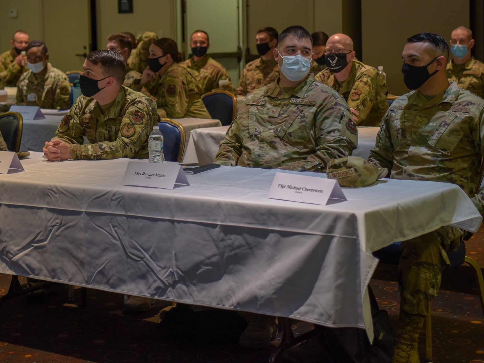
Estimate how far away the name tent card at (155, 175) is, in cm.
258.4
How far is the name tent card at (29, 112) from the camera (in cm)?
554.3
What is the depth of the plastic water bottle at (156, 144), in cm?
322.9
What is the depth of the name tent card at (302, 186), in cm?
224.8
